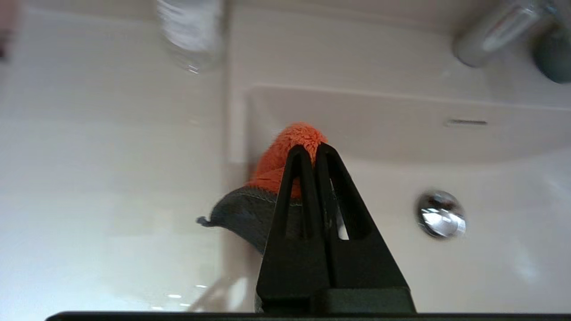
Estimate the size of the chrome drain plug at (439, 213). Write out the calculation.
Physical size ~ 6.6 cm
Edges: (436, 190), (444, 237)
Apparent size = sqrt((444 - 436)**2 + (237 - 190)**2) = 48 px
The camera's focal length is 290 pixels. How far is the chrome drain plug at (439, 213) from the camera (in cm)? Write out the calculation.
Depth = focal length * physical size / apparent size = 290 * 6.6 / 48 = 39.9 cm
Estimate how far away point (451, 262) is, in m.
0.380
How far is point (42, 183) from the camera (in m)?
0.265
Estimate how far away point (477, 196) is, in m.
0.428
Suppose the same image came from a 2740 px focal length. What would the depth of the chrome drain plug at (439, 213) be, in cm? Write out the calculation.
Depth = focal length * physical size / apparent size = 2740 * 6.6 / 48 = 376.8 cm
